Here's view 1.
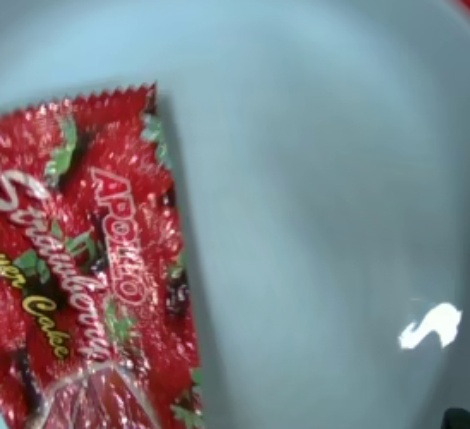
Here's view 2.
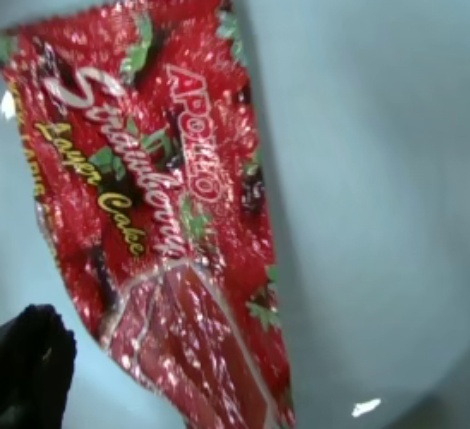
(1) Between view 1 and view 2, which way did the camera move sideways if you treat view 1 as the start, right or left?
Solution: Left.
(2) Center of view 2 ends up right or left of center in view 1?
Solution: Left.
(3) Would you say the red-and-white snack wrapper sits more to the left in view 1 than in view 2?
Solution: Yes.
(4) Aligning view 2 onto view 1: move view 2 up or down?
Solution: Down.
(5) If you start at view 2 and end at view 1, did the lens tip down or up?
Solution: Up.
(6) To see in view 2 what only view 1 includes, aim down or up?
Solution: Up.
